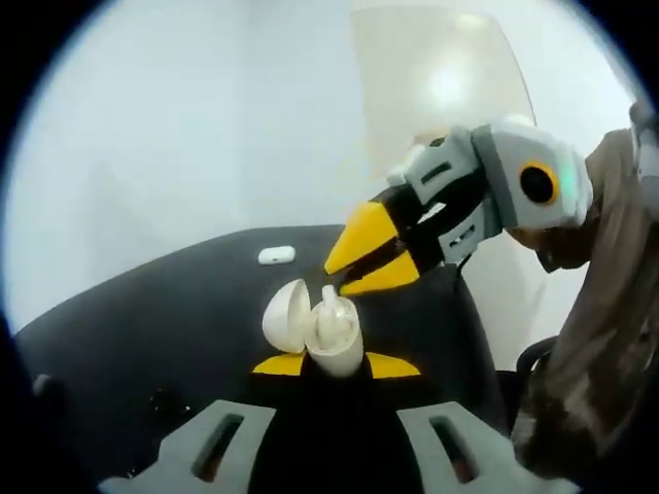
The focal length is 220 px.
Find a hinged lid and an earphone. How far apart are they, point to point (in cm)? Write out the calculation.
Hinged lid: at (285, 317), depth ≈ 9.6 cm
Earphone: at (330, 300), depth ≈ 10.9 cm
Offset across the image ≈ 2.1 cm
Depth offset = 10.9 - 9.6 = 1.3 cm
Straight-line distance = sqrt(offset across the image^2 + depth offset^2) = sqrt(2.1^2 + 1.3^2) = 2.5 cm
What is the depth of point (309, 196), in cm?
69.6
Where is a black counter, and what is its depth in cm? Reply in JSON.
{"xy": [165, 320], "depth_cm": 16.9}
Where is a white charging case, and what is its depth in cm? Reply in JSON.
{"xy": [332, 334], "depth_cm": 9.8}
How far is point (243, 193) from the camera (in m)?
0.757
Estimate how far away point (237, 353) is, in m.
0.135
